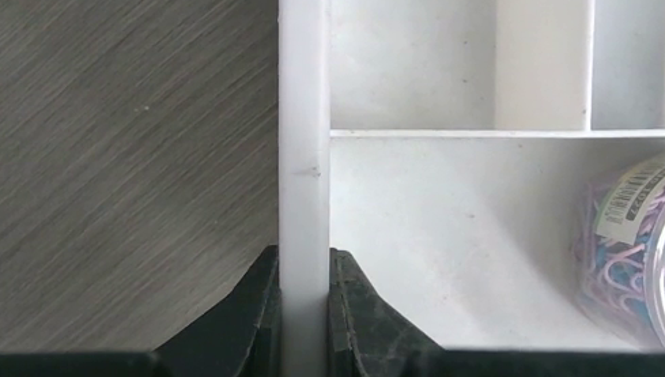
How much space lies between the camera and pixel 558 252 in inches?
6.78

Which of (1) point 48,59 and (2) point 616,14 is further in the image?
(1) point 48,59

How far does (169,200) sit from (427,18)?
0.738ft

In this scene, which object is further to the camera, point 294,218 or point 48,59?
point 48,59

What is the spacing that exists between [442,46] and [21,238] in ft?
0.976

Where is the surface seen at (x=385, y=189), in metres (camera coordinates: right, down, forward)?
(0.015, 0.000, 0.170)

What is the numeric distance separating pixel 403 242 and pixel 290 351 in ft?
0.234

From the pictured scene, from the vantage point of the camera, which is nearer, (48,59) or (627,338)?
(627,338)

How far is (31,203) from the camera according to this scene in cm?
36.4

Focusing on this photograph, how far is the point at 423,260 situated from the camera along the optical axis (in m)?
0.172

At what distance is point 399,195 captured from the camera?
0.558 ft

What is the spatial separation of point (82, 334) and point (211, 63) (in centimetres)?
19.2

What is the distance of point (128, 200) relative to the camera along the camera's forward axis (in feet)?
1.205

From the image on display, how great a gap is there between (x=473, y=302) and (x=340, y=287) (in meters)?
0.076

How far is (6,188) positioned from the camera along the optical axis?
14.24 inches

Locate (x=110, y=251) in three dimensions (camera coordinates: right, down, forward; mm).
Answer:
(-141, 40, 370)

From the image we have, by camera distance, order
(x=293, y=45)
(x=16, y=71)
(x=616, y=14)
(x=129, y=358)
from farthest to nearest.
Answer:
(x=16, y=71), (x=616, y=14), (x=293, y=45), (x=129, y=358)

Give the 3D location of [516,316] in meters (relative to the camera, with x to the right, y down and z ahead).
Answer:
(0.053, 0.037, 0.173)

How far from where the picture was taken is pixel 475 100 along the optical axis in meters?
0.203

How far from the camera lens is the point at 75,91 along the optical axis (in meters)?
0.359

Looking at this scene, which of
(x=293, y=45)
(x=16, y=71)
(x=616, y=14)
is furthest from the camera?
(x=16, y=71)

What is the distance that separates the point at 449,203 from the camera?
170mm

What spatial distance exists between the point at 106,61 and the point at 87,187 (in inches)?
3.11
